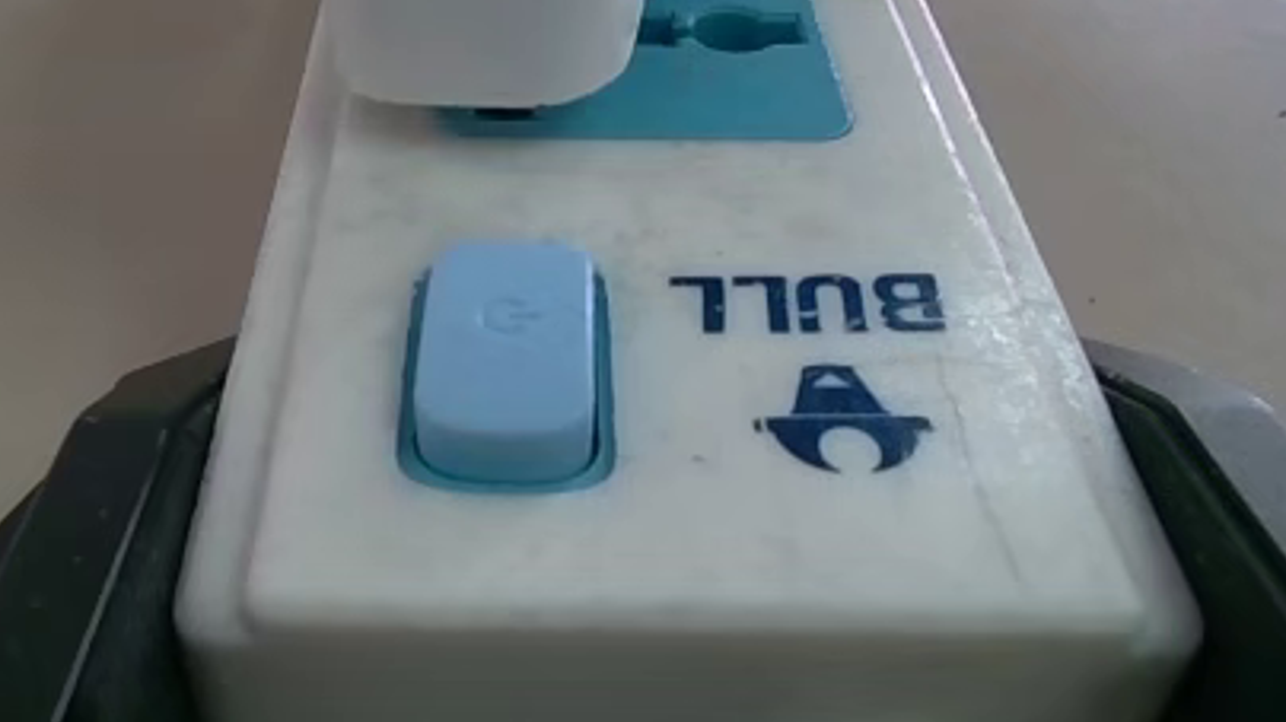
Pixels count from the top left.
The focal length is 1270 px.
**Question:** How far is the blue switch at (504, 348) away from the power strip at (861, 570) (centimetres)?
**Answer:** I'd say 2.5 centimetres.

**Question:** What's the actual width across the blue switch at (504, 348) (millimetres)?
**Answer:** Approximately 12 millimetres.

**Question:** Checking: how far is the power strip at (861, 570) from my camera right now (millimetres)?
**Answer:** Roughly 72 millimetres from the viewpoint.

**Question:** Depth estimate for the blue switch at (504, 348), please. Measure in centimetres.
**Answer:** It's roughly 7.9 centimetres from the lens.

